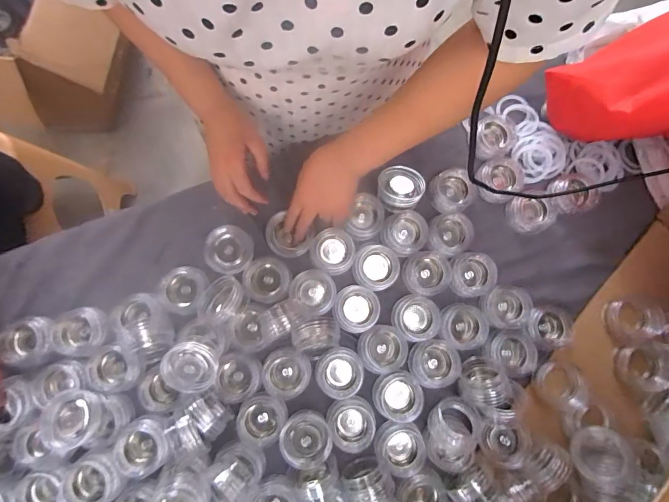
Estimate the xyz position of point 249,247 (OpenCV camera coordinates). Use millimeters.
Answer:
(-118, -5, 507)

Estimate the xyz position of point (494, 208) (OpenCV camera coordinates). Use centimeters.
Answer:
(24.2, -6.5, 55.7)

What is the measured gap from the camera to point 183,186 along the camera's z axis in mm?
1175

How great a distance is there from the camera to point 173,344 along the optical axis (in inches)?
18.25

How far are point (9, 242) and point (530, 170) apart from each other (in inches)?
36.05

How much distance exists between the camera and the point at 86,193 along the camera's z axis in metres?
0.961

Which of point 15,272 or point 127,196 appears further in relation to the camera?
point 127,196

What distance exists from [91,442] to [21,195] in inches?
22.20

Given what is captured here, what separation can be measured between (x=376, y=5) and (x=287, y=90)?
0.207 meters

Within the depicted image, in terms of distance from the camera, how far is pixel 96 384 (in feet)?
1.521

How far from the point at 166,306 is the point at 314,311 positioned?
0.642 feet

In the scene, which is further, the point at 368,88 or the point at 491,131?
the point at 491,131

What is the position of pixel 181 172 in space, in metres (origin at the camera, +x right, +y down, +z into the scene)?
(-0.494, -0.253, 1.184)

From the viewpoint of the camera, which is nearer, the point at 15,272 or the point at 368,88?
the point at 368,88

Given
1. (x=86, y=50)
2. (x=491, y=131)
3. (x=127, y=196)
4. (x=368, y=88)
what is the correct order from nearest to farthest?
(x=368, y=88)
(x=491, y=131)
(x=86, y=50)
(x=127, y=196)

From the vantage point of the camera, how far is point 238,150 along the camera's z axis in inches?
17.42

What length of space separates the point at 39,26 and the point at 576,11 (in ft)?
3.779

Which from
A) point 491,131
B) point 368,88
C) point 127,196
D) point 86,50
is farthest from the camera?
point 127,196

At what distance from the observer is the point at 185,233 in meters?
0.530

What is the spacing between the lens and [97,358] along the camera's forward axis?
478 millimetres

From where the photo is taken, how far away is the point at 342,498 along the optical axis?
452 millimetres

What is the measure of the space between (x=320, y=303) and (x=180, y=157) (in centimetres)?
92.1

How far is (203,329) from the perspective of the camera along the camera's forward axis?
19.08 inches
